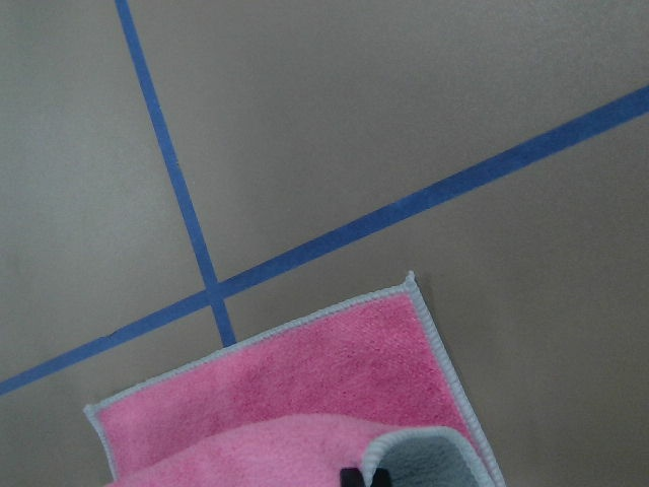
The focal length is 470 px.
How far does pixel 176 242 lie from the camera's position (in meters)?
0.296

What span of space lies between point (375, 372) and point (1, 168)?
34.7 cm

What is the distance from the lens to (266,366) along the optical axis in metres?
0.264

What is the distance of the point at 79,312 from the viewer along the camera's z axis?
13.24 inches

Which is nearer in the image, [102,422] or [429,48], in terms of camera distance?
[429,48]

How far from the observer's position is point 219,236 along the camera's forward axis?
0.922 ft

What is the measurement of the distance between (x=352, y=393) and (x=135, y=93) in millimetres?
238

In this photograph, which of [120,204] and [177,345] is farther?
[120,204]

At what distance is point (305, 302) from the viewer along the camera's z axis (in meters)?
0.255

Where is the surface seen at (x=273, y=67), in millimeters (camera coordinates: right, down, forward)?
(-29, -99, 266)

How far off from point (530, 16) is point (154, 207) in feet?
0.780

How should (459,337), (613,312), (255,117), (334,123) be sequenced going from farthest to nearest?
1. (255,117)
2. (334,123)
3. (459,337)
4. (613,312)

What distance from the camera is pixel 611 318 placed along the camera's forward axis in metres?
0.192

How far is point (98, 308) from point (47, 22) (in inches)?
8.79

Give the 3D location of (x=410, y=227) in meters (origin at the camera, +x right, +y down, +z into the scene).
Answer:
(0.042, -0.007, 0.230)

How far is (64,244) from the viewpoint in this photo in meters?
0.344

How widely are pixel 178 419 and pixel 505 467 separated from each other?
191 millimetres

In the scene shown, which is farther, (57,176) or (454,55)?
(57,176)

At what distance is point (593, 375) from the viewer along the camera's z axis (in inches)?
7.68

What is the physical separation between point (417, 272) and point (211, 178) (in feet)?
0.452

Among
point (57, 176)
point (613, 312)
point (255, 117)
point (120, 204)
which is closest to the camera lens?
point (613, 312)

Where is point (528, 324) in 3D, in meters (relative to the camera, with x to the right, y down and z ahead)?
(0.090, 0.036, 0.206)

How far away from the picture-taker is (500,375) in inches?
8.31
